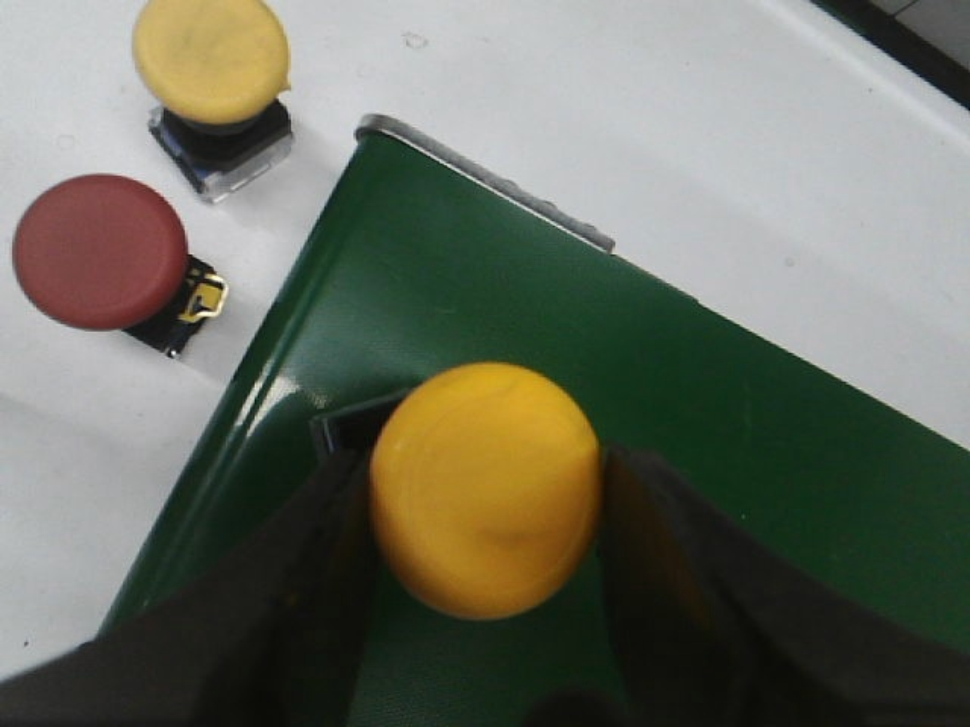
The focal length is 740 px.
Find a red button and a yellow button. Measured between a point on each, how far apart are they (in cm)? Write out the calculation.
Red button: pixel (99, 243), depth ≈ 17.9 cm
Yellow button: pixel (487, 491), depth ≈ 11.9 cm
Offset across the image ≈ 10.4 cm
Depth offset = 17.9 - 11.9 = 6.0 cm
Distance = √(offset across the image² + depth offset²) = √(10.4² + 6.0²) = 12.0 cm
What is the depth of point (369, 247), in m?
0.20
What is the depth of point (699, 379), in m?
0.22
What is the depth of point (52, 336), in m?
0.24
